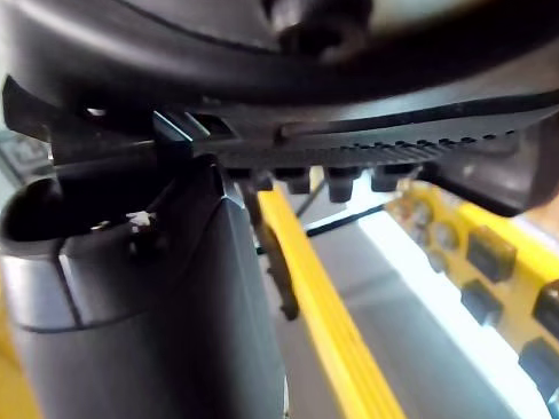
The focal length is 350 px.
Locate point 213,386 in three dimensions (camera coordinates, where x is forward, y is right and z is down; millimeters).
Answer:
(67, -13, 35)

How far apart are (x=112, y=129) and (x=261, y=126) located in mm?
28

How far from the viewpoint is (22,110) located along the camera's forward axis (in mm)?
69

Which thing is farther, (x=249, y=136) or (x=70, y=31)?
(x=249, y=136)

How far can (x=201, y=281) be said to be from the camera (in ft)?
0.208

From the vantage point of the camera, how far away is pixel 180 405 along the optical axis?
62 millimetres

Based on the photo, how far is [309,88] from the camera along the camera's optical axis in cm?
5.7

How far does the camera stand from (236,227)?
0.079 meters

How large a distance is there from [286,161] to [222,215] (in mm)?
26

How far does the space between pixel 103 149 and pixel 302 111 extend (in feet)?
0.123

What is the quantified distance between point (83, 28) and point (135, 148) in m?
0.020

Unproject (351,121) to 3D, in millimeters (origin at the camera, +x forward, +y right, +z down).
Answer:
(70, 15, -18)

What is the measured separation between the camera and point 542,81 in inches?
2.37

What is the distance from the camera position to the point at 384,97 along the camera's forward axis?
0.190ft

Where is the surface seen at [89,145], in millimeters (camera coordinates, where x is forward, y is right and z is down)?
(65, -35, -12)

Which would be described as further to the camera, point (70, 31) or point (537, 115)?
point (537, 115)

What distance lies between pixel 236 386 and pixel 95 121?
0.060 meters

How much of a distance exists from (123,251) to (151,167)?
0.019 meters

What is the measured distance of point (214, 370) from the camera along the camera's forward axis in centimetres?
6.7

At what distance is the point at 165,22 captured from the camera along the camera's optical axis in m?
0.051

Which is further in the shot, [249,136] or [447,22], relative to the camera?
[249,136]
